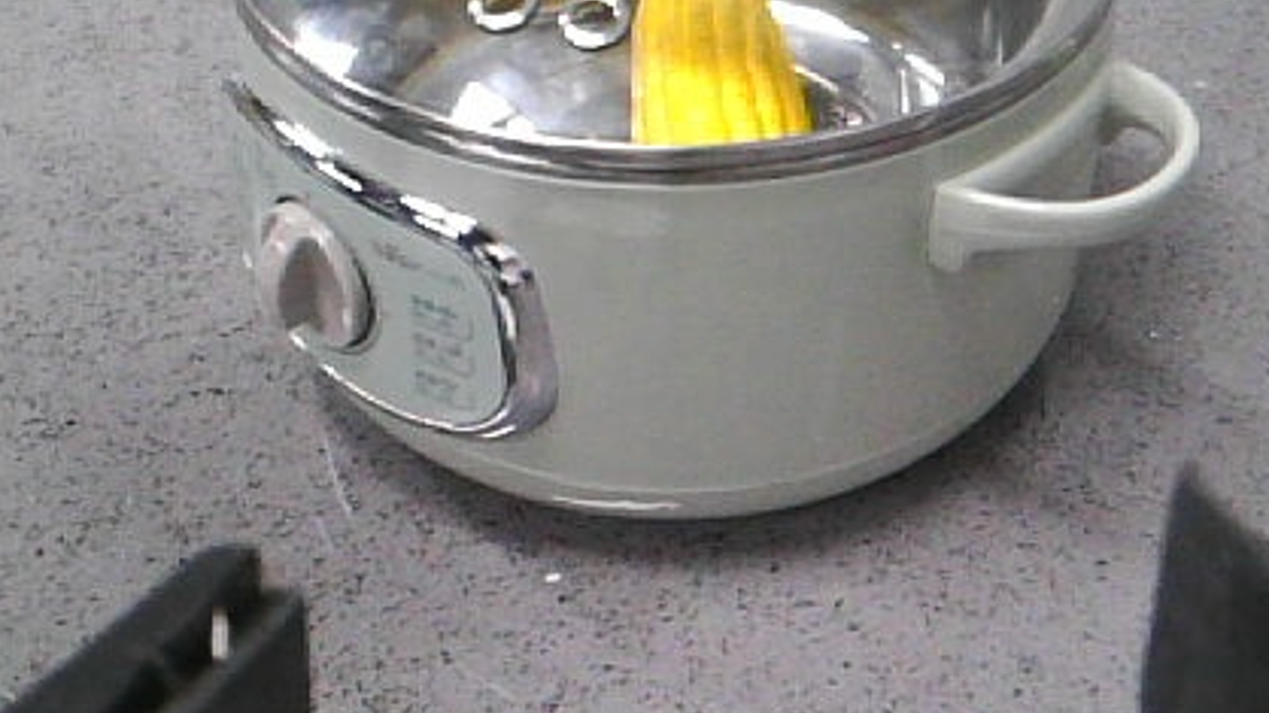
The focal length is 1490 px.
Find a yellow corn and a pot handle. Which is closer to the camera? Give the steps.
Yellow corn: pixel (714, 77), depth ≈ 38.4 cm
Pot handle: pixel (979, 219), depth ≈ 33.7 cm
Comparison: 33.7 < 38.4
Closer to the camera: pot handle
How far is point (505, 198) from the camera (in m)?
0.327
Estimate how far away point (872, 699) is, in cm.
37.6
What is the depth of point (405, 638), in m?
0.390
